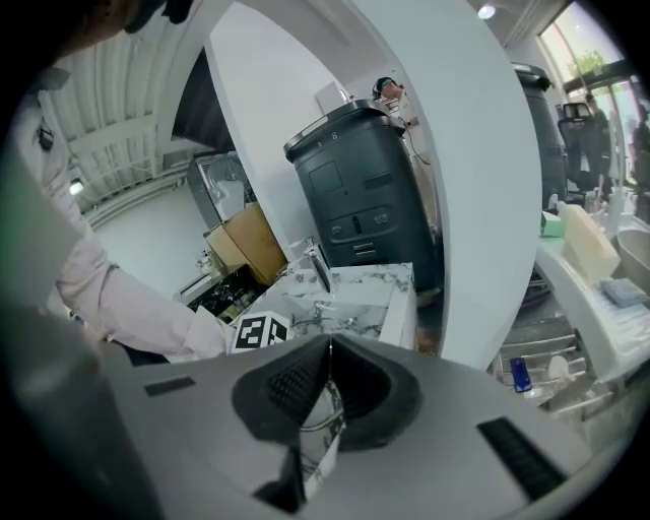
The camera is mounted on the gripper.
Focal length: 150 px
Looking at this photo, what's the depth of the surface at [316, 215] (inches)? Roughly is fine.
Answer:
roughly 31 inches
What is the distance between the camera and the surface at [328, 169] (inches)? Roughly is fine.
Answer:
roughly 24 inches
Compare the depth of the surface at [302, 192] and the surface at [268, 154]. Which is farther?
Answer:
the surface at [302, 192]
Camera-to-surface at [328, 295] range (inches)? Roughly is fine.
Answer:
roughly 17 inches
